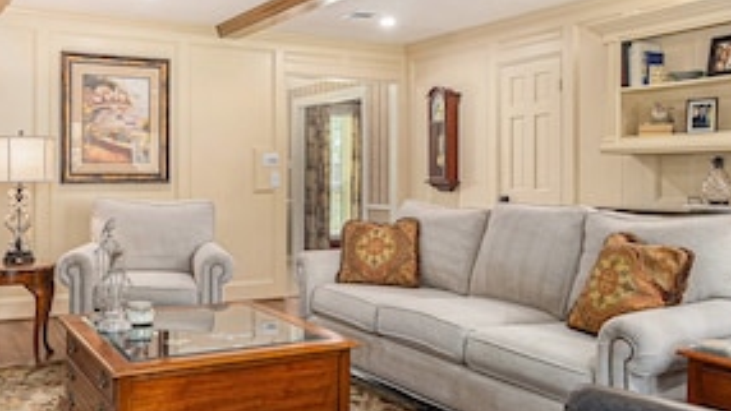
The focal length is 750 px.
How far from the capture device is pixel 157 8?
5247 millimetres

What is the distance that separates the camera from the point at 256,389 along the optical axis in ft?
8.76

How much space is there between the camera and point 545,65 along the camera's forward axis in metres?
5.73

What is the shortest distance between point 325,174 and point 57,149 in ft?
8.51

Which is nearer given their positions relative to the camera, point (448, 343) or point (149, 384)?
point (149, 384)

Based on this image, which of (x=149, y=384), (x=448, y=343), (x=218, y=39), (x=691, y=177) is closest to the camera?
(x=149, y=384)

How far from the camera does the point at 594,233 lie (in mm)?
3369

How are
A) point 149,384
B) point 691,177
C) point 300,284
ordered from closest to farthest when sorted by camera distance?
point 149,384, point 300,284, point 691,177

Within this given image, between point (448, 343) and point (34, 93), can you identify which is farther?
point (34, 93)

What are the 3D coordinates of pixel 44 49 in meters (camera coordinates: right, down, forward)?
(-2.38, -1.15, 5.21)

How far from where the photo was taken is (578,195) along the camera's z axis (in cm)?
548

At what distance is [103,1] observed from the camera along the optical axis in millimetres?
4971

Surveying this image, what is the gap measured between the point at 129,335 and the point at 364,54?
4.43 meters

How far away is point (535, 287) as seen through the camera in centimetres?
353

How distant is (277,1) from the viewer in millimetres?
5152

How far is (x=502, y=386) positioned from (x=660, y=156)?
2.77 metres

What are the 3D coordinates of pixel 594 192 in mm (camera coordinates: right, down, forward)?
(1543, -103, 5395)

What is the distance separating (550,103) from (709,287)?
285cm

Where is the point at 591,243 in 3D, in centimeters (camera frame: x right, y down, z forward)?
(94, 15, 336)

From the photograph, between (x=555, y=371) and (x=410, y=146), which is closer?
(x=555, y=371)

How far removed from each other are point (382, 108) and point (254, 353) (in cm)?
456

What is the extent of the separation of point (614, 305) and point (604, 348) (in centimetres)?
34

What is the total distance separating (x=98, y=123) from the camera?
5.48 m
